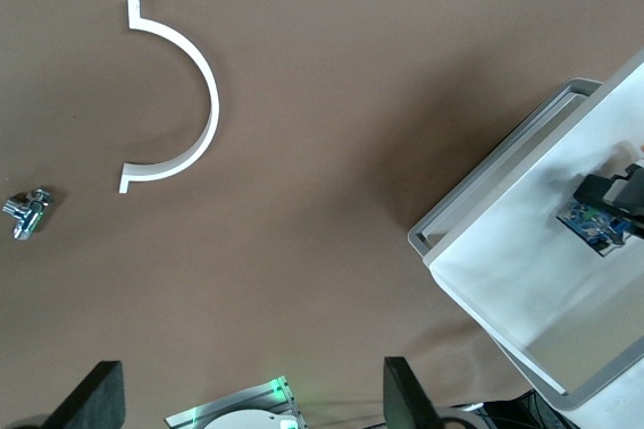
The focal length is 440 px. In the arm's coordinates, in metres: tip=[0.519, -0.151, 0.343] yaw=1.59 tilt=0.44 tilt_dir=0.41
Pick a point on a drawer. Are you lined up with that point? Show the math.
Drawer: at (519, 278)
Spot straight below the gripper: (214, 113)
Error right in the image ~ 0.248 m
Error up in the image ~ -0.115 m
Image right, in the arm's axes = (cos(yaw), sin(yaw)) = (cos(1.59), sin(1.59)) = (-0.019, 1.000)
Image up, in the arm's axes = (-sin(yaw), cos(yaw)) = (-1.000, -0.019)
Move = error right * image right + error up * image up = 0.248 * (-0.019, 1.000) + (-0.115) * (-1.000, -0.019) = (0.110, 0.250) m
Target = tip + move = (0.519, -0.151) + (0.110, 0.250) = (0.629, 0.099) m
Length of the move = sqrt(0.110**2 + 0.250**2) = 0.273 m
Lined up (within 0.02 m)? 0.273 >= 0.02, so no
